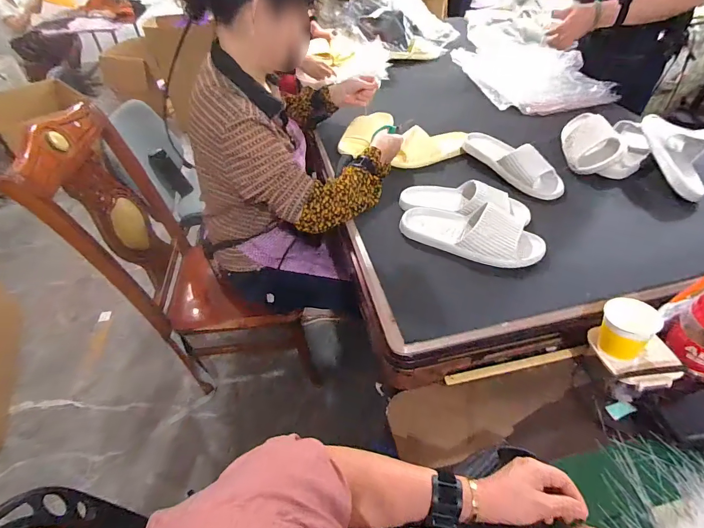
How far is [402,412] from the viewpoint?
0.61 meters

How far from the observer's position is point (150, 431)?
1.26 meters

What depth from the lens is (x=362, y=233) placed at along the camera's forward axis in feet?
2.54

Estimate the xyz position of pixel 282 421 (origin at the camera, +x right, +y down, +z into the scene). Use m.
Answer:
(-0.251, 0.569, 1.340)

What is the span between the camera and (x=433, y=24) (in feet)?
5.39

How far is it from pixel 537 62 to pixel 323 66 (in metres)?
0.76

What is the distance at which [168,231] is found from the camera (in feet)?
4.16

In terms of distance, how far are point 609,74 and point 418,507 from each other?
53.84 inches

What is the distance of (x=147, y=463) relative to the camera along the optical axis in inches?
48.00

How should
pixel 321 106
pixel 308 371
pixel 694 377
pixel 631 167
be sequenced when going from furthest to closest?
1. pixel 308 371
2. pixel 321 106
3. pixel 631 167
4. pixel 694 377

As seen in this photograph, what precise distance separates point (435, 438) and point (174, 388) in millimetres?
1240

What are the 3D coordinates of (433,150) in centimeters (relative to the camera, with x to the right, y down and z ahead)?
(20.9, -29.1, 95.0)

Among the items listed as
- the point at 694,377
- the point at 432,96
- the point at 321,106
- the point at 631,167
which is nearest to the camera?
the point at 694,377

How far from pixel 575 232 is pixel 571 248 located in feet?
0.16

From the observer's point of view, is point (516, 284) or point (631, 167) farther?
point (631, 167)

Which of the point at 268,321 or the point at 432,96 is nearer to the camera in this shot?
the point at 268,321

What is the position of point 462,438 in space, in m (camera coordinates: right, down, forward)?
(0.169, 0.267, 0.566)

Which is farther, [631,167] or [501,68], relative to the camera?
[501,68]

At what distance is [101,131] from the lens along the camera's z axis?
3.341ft

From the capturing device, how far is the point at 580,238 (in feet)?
2.44

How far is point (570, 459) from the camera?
549 millimetres

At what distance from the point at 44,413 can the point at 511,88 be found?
1939 millimetres

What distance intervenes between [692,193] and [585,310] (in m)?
0.44
